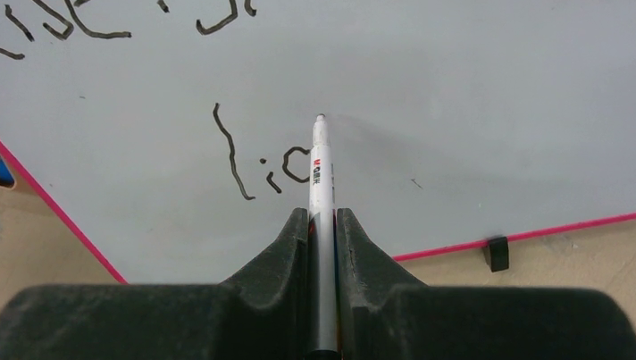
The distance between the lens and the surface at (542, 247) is 0.285 m.
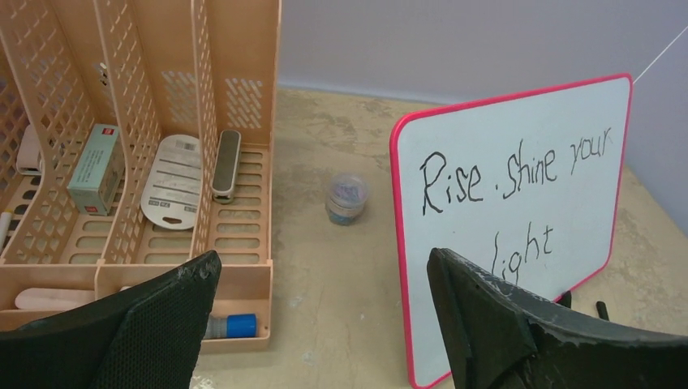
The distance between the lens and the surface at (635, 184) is 0.762 m.
